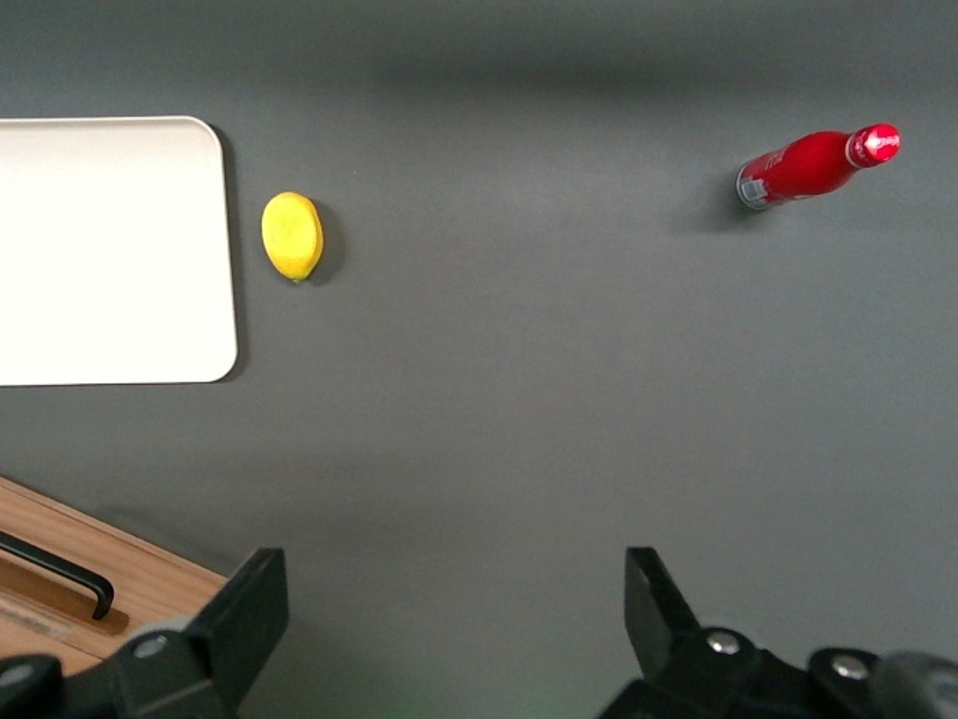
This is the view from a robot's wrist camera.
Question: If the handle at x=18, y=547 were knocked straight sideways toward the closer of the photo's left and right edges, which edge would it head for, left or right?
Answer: left

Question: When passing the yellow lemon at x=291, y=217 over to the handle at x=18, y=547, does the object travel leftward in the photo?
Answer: yes

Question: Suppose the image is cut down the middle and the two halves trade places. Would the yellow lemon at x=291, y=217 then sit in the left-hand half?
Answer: no

